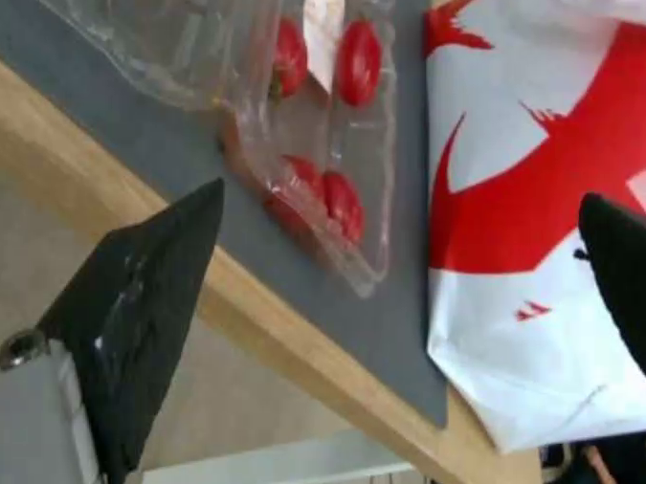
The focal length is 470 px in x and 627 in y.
Can you tell how far the bag located at (623, 102) is from the camera? In centimeters, please.

26.0cm.

How far is the bag located at (623, 102) from the spot at pixel (612, 223)? In centimeters, please.

20.1cm.

How far is the spot at pixel (375, 91) from me, looking through this camera? In centimeters, please.

24.8cm.

Measure the spot at pixel (404, 88) to the spot at pixel (144, 240), straight line. In centimeters, please.

31.5cm.

What depth would a depth sensor at the camera report for the spot at pixel (23, 253)? In centimeters, please.

89.9cm.

